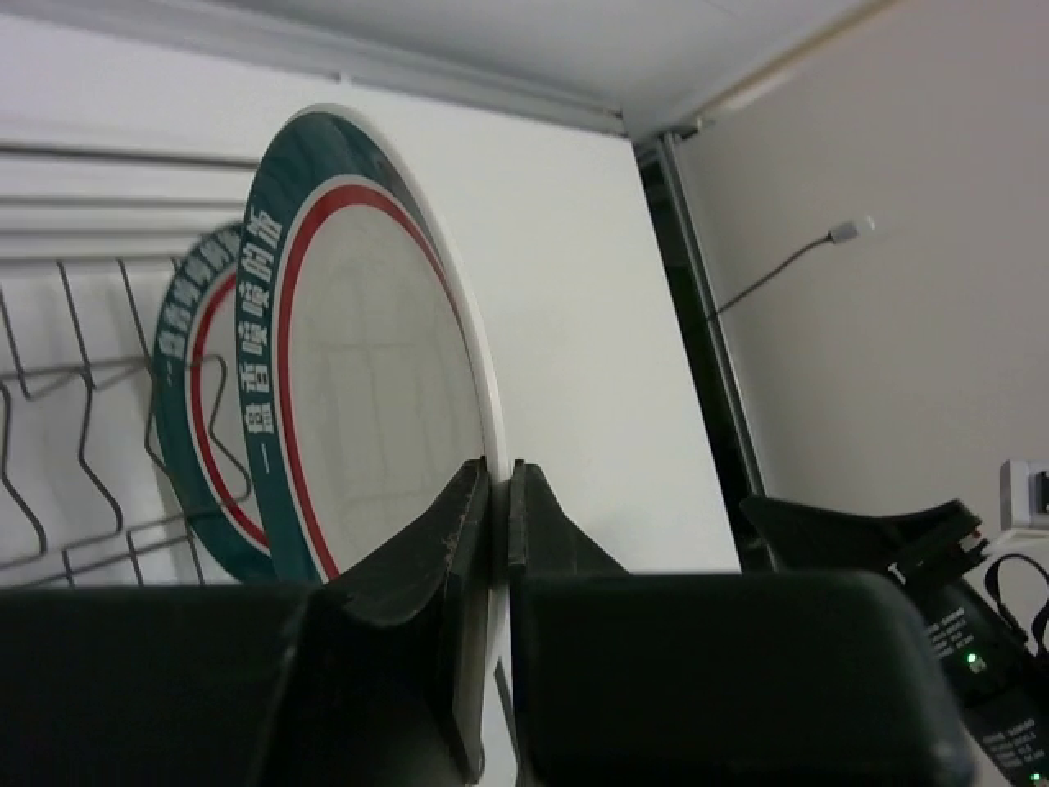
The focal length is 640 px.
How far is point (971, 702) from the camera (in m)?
0.35
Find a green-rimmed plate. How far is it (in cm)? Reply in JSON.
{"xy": [199, 417], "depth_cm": 37.1}
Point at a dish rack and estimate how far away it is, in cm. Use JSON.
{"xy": [100, 225], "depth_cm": 39.7}
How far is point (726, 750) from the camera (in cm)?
2.9
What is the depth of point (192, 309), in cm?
36.0
